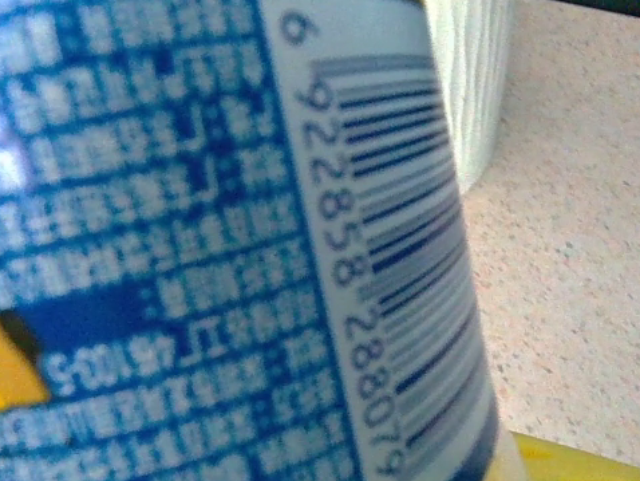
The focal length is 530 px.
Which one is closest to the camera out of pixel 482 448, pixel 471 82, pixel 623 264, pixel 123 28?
pixel 123 28

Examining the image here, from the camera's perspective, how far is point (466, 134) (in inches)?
14.04

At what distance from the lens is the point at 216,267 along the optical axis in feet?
0.16

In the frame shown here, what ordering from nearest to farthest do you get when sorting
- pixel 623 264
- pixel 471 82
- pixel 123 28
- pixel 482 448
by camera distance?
1. pixel 123 28
2. pixel 482 448
3. pixel 471 82
4. pixel 623 264

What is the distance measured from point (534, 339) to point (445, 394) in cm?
30.7

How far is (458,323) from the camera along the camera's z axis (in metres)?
0.07

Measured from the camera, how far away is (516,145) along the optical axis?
0.43m

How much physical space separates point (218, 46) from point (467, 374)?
0.155 feet

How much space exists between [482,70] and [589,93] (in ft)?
0.59

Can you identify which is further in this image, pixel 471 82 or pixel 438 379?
pixel 471 82

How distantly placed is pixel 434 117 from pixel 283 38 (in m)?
0.02

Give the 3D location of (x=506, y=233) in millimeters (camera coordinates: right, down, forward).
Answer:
(137, -5, 387)

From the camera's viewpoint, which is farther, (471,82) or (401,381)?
(471,82)

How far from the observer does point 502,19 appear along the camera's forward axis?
0.31 metres

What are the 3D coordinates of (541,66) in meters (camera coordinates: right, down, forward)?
(0.199, -0.156, 0.478)

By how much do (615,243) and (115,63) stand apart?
38.8 centimetres

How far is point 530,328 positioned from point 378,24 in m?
0.32

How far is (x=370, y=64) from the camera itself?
0.182ft

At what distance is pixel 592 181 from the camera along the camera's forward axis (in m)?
0.40

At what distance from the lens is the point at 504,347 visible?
33.9cm

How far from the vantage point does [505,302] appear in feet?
1.17

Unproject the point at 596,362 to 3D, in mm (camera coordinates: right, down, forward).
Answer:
(169, 75, 320)
